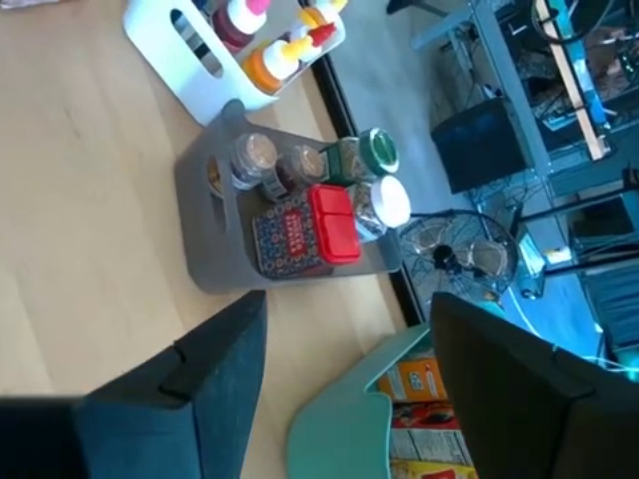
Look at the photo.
What's the camera's distance to pixel column 117, row 229? Answer: around 0.307 meters
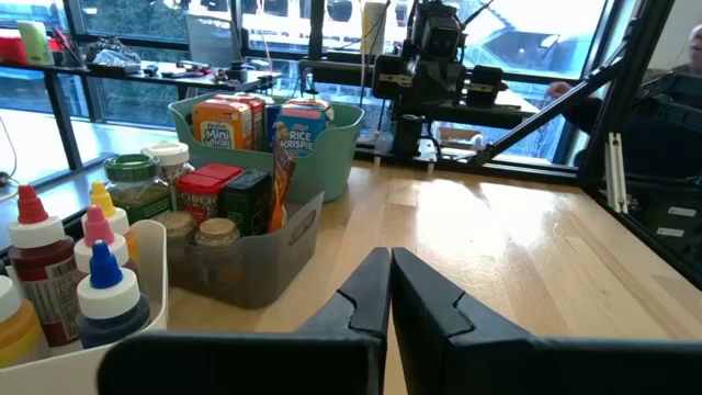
What's the camera's distance to pixel column 199, row 239? Answer: around 0.316 meters
